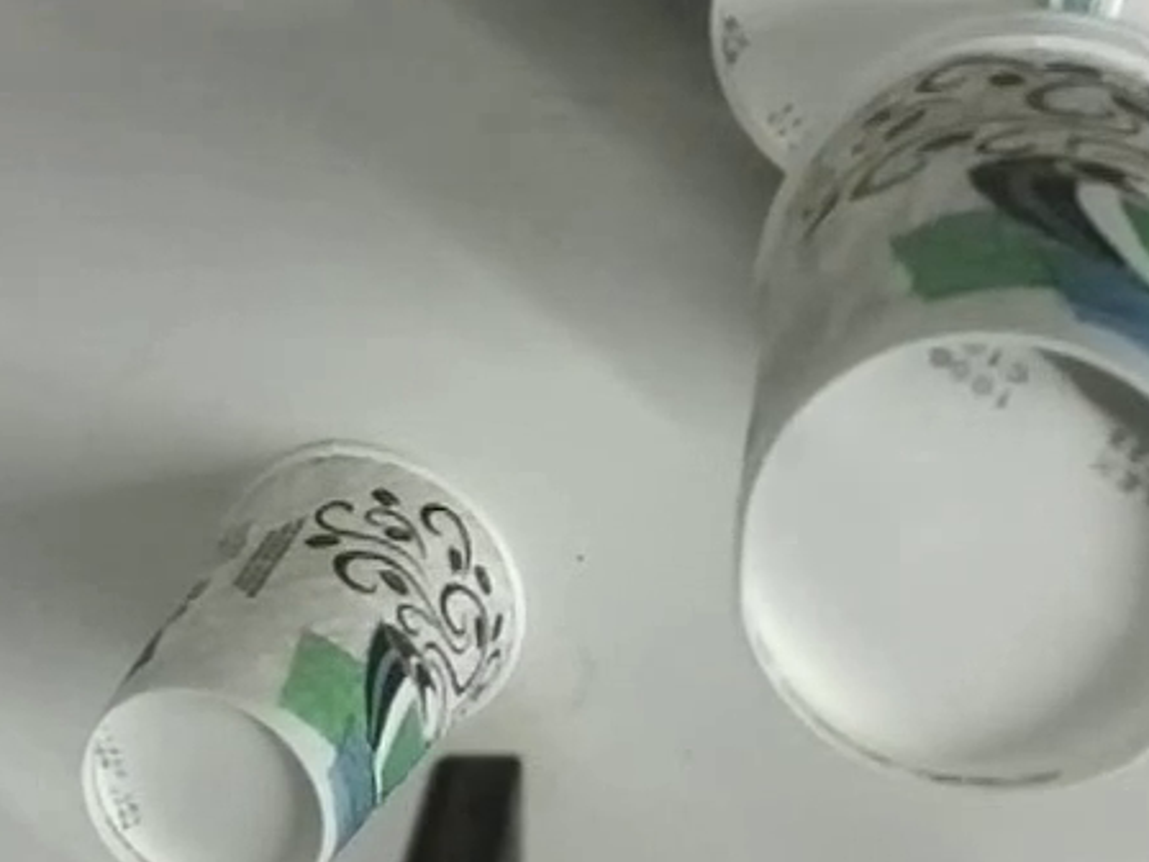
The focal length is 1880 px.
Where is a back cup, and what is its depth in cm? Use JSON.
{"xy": [309, 676], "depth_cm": 42.5}
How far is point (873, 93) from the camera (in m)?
0.307
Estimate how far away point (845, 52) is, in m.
0.338
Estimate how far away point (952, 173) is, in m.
0.264
